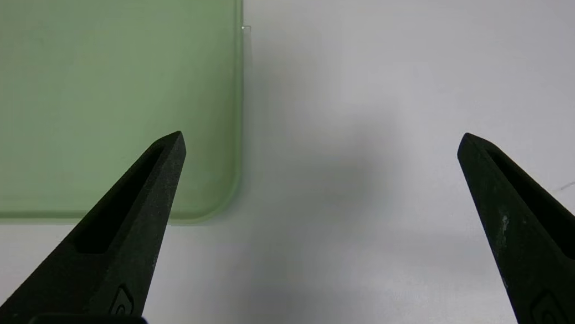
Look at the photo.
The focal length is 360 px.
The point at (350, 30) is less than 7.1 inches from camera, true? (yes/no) No
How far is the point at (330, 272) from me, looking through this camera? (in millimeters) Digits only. 231
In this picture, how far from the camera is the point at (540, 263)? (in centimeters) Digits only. 7.6
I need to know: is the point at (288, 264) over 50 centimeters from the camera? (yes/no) No
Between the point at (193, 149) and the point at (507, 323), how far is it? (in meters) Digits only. 0.227
